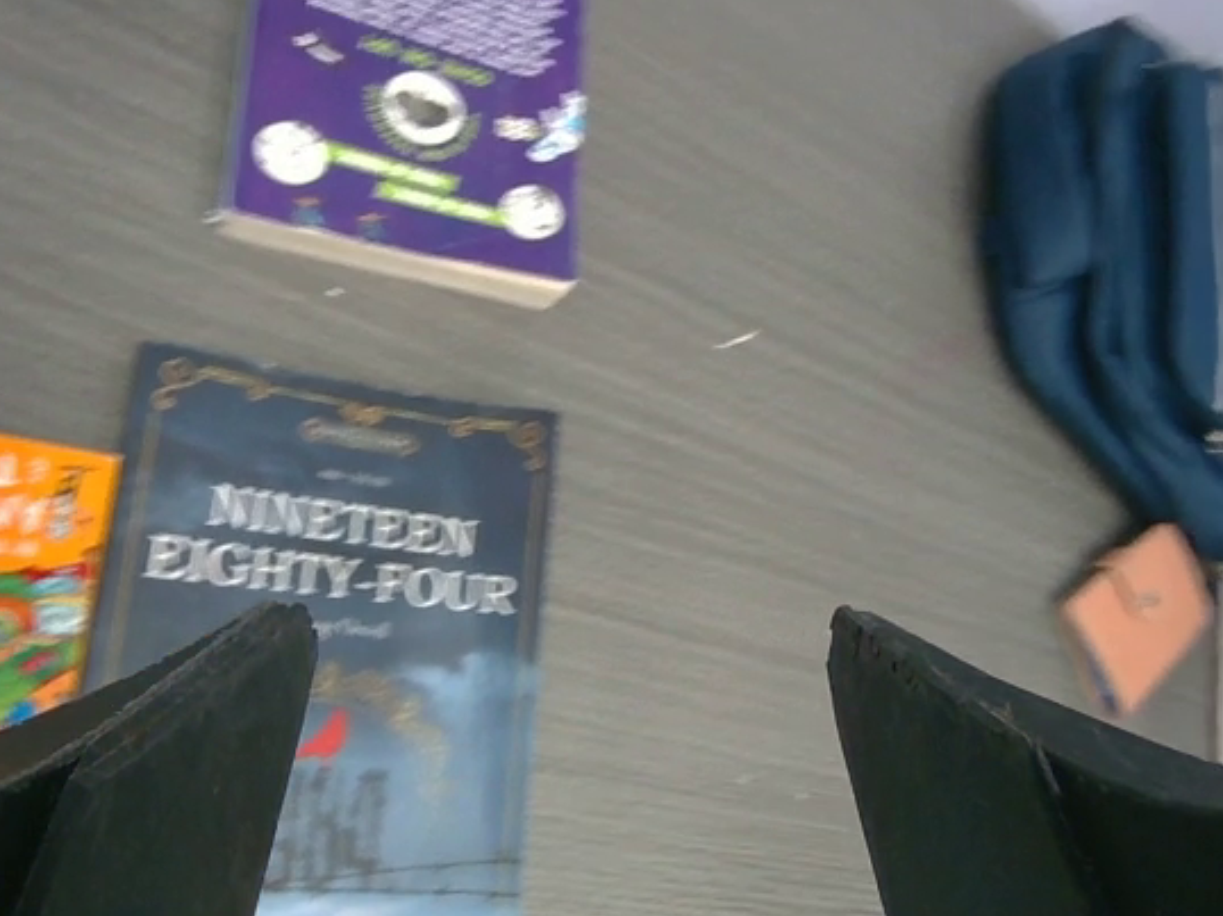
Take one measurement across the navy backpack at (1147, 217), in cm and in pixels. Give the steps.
Real size ≈ 28.9 cm
Opposite edges: (1147, 35), (1147, 519)
Size in pixels = 519 − 35 = 484 px
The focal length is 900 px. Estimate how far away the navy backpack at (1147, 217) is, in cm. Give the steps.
Depth = focal length × real size ÷ size in pixels = 900 × 28.9 ÷ 484 = 53.7 cm
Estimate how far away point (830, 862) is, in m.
0.409
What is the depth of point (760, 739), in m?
0.399
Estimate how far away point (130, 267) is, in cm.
30.0
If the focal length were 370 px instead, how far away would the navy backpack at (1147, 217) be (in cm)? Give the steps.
Depth = focal length × real size ÷ size in pixels = 370 × 28.9 ÷ 484 = 22.1 cm
